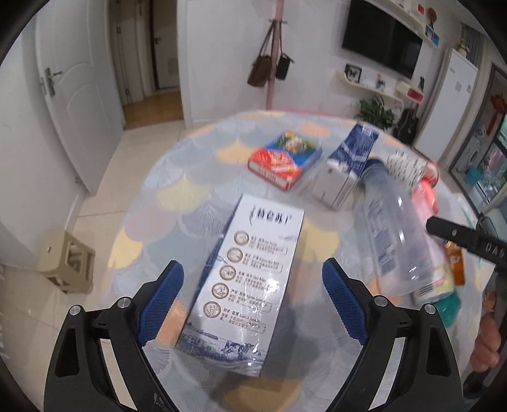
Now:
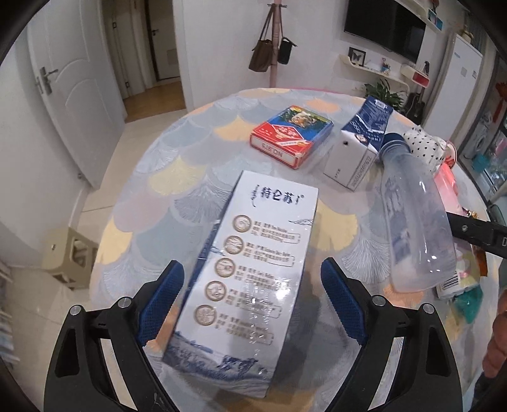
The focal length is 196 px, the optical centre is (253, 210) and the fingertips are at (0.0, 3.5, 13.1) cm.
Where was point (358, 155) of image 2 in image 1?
[341, 181]
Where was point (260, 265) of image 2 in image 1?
[255, 271]
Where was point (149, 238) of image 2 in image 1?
[159, 247]
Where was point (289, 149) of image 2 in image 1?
[281, 175]
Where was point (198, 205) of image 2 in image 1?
[202, 220]
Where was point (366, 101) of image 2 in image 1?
[354, 129]
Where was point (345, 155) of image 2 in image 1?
[329, 181]
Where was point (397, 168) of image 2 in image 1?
[378, 190]
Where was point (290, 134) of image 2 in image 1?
[283, 161]
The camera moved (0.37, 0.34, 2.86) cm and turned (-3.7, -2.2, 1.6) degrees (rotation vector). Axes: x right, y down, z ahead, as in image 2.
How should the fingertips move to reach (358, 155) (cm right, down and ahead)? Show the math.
Match in image 1: (341, 181)
Lens distortion: too large to triangulate
Estimated depth: about 13.7 cm
Right of the camera: about 8.5 cm
Down from the camera: about -4.5 cm
Offset = (right, down, depth) - fingertips = (8.5, -4.5, 13.7) - (0.0, 3.5, 13.1) = (8.5, -8.0, 0.6) cm
Is that point where the fingertips would close? no
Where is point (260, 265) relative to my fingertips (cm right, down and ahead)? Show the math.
Match in image 1: (255, 271)
Lens distortion: small
Without the rotation = (255, 271) rotated by (3.7, 2.2, -1.6) degrees = (264, 257)
Shift in y = 257 - 265 = -8 px, too small to triangulate
Estimated depth: about 9.9 cm
Right of the camera = (x - centre x) * depth / focal length = (260 - 253) * 9.9 / 196 = 0.4 cm
Down from the camera = (y - centre y) * depth / focal length = (265 - 210) * 9.9 / 196 = 2.8 cm
Offset = (right, down, depth) - fingertips = (0.4, 2.8, 9.9) - (0.0, 3.5, 13.1) = (0.4, -0.7, -3.2) cm
Is that point where the fingertips would close? maybe
